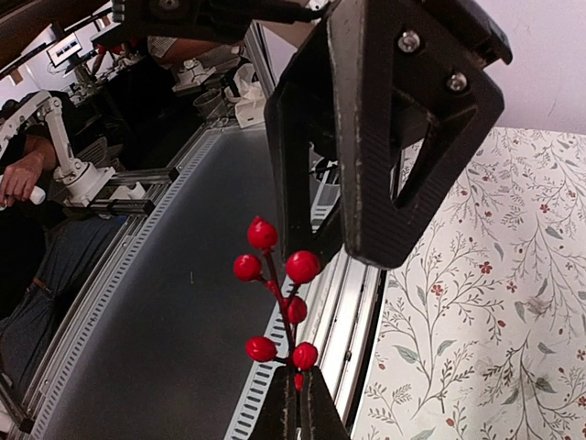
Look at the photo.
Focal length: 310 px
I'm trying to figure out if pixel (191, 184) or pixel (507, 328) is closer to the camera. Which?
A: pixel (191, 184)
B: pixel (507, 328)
B
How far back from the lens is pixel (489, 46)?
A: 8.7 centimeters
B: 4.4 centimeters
A
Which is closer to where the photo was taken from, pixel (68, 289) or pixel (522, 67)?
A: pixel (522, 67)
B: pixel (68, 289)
A
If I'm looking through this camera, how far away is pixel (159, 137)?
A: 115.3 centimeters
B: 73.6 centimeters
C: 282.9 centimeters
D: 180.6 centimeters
C
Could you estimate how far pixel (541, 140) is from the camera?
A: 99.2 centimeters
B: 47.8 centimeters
B
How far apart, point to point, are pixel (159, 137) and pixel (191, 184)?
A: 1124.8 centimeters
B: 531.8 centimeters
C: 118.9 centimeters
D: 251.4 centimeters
D
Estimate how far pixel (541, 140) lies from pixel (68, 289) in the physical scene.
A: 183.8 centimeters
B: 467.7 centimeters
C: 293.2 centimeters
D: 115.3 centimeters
D
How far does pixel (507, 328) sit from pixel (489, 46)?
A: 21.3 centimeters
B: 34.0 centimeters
B
